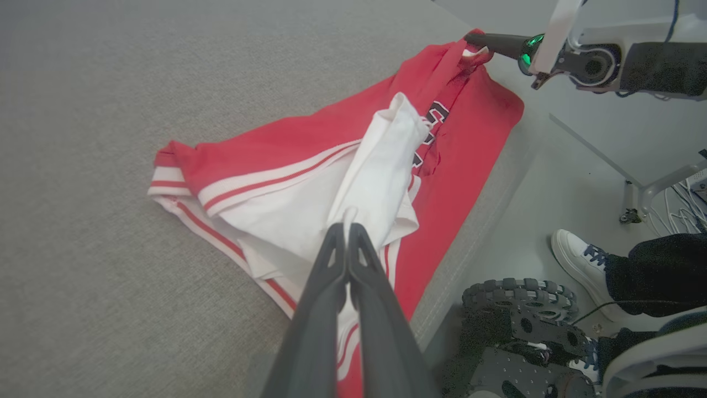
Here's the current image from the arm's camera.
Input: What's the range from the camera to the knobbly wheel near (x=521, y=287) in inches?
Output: 17.4
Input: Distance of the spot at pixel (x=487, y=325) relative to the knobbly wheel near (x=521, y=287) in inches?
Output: 3.3
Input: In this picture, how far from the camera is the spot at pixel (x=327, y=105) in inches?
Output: 9.7
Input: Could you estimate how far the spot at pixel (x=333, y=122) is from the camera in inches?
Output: 8.6
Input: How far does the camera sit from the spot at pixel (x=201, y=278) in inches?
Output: 6.0
